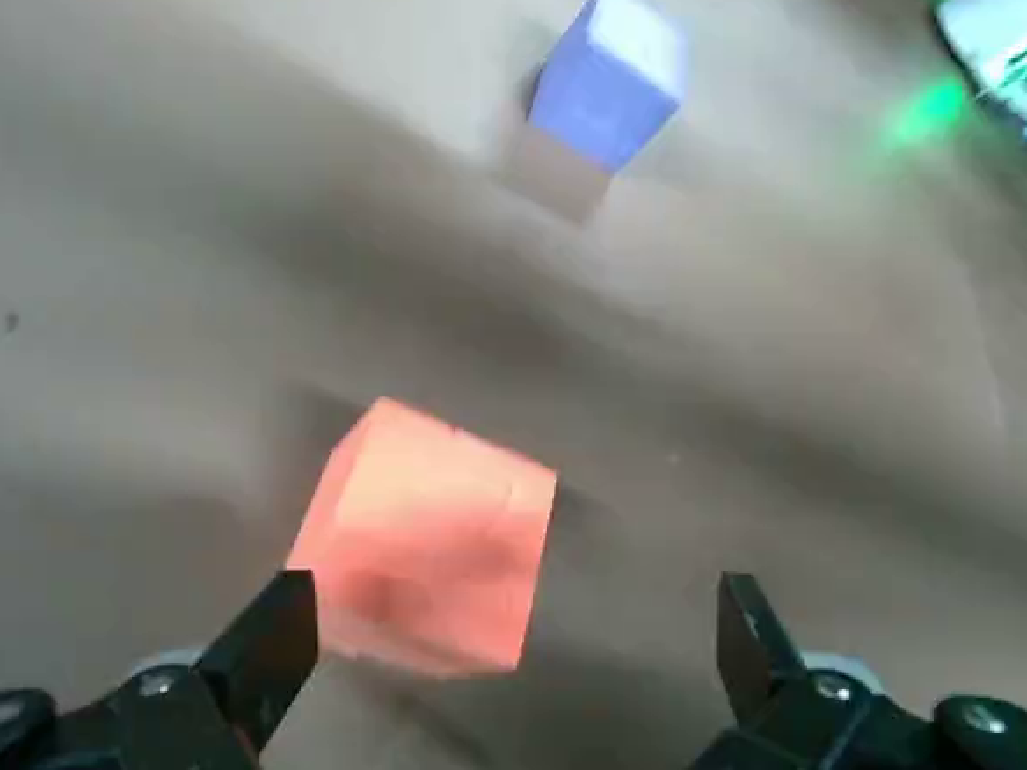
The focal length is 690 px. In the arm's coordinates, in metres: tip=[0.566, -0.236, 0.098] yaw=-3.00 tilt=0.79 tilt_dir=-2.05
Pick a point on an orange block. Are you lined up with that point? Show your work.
Orange block: at (431, 528)
Spot straight below the gripper: (455, 606)
Gap right in the picture: about -0.009 m
Gap up in the picture: about 0.021 m
Picture right, in the arm's axes = (cos(yaw), sin(yaw)) = (cos(-3.00), sin(-3.00)) = (-0.990, -0.141)
Picture up, in the arm's axes = (-sin(yaw), cos(yaw)) = (0.141, -0.990)
Move = gap right * picture right + gap up * picture up = -0.009 * (-0.990, -0.141) + 0.021 * (0.141, -0.990) = (0.012, -0.020) m
Goal = tip + move = (0.566, -0.236) + (0.012, -0.020) = (0.578, -0.256) m
Length of the move = sqrt(0.012^2 + (-0.020)^2) = 0.023 m
Lined up (within 0.02 m)? 0.023 >= 0.02, so no
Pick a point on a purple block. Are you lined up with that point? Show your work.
Purple block: at (609, 76)
Spot straight below the gripper: (455, 606)
Gap right in the picture: about 0.060 m
Gap up in the picture: about 0.253 m
Picture right, in the arm's axes = (cos(yaw), sin(yaw)) = (cos(-3.00), sin(-3.00)) = (-0.990, -0.141)
Picture up, in the arm's axes = (-sin(yaw), cos(yaw)) = (0.141, -0.990)
Move = gap right * picture right + gap up * picture up = 0.060 * (-0.990, -0.141) + 0.253 * (0.141, -0.990) = (-0.024, -0.259) m
Goal = tip + move = (0.566, -0.236) + (-0.024, -0.259) = (0.542, -0.495) m
Length of the move = sqrt((-0.024)^2 + (-0.259)^2) = 0.260 m
Lined up (within 0.02 m)? 0.260 >= 0.02, so no
